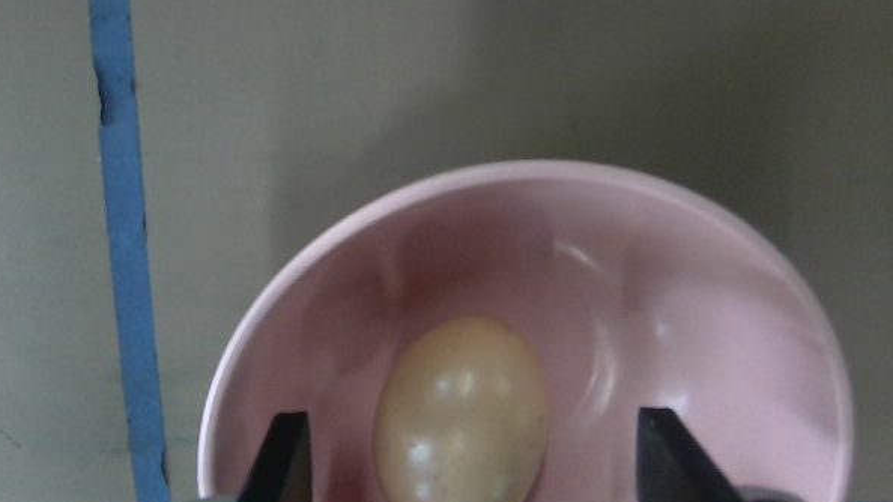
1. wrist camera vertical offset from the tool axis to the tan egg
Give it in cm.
Target offset 0.6 cm up.
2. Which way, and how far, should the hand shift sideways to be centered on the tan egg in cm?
Best guess: 0.1 cm to the left.
